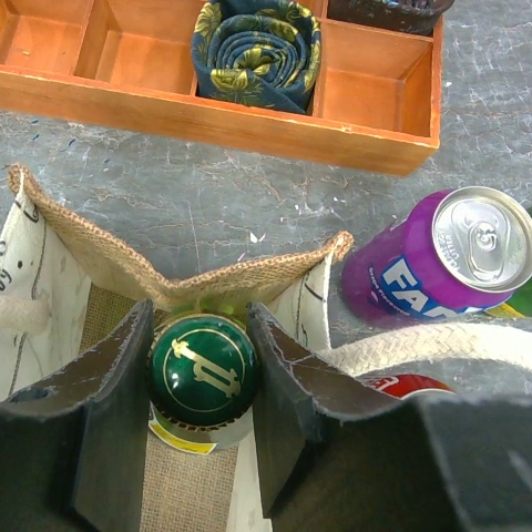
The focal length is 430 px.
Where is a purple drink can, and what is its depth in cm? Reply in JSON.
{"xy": [457, 257], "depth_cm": 20.4}
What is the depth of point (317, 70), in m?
0.293
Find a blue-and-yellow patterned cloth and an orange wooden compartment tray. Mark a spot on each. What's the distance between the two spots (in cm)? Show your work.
Blue-and-yellow patterned cloth: pixel (255, 52), depth ≈ 31.6 cm
Orange wooden compartment tray: pixel (92, 61), depth ≈ 32.9 cm
Offset in the image plane ≈ 12.3 cm
Depth offset = 32.9 - 31.6 = 1.3 cm
Straight-line distance = √(offset in the image plane² + depth offset²) = √(12.3² + 1.3²) = 12.4 cm
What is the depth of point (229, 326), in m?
0.116
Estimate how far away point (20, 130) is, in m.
0.331
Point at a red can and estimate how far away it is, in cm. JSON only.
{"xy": [400, 387], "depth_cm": 19.4}
